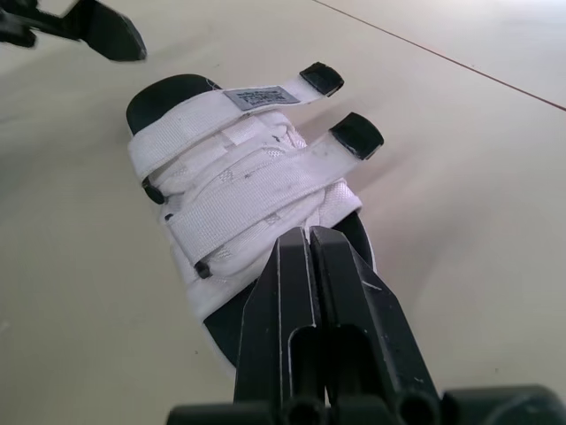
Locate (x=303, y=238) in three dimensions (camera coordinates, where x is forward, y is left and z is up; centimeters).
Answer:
(8.3, -0.5, -0.6)

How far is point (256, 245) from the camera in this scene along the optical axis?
129 millimetres

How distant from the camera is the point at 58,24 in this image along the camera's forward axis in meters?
0.24

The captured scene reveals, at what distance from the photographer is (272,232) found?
131 mm

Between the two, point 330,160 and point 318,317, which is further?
point 330,160

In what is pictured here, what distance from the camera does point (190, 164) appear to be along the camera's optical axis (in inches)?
6.82

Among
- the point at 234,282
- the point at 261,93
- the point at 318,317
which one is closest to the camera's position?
the point at 318,317

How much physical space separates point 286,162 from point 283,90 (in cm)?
7.5

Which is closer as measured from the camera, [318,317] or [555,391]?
[318,317]

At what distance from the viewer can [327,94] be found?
0.22 meters

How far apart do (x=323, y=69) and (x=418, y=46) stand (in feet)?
0.42

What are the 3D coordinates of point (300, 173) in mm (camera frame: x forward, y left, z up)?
(159, -8, 18)

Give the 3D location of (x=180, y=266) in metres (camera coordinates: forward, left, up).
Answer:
(0.142, 0.043, -0.023)

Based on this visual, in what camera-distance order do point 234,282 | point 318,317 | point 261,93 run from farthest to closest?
point 261,93 > point 234,282 > point 318,317

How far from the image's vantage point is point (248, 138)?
0.584 feet

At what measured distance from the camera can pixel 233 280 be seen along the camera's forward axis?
129 millimetres

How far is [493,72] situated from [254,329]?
294 millimetres

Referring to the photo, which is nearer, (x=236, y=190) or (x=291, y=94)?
(x=236, y=190)

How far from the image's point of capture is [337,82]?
225 mm

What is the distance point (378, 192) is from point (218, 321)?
0.12 meters

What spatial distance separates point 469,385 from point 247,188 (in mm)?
133

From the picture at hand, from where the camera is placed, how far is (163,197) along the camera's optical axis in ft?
0.59

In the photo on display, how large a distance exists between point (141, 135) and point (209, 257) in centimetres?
9.5
